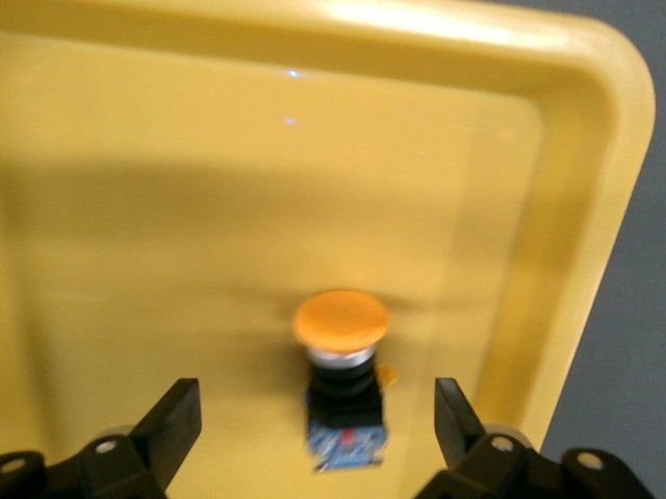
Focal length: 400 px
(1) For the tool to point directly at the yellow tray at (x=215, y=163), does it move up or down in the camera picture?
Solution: Up
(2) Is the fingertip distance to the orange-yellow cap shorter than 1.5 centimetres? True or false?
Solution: False
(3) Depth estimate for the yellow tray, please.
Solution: 16 centimetres
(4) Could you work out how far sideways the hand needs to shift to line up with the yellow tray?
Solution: 4 centimetres left
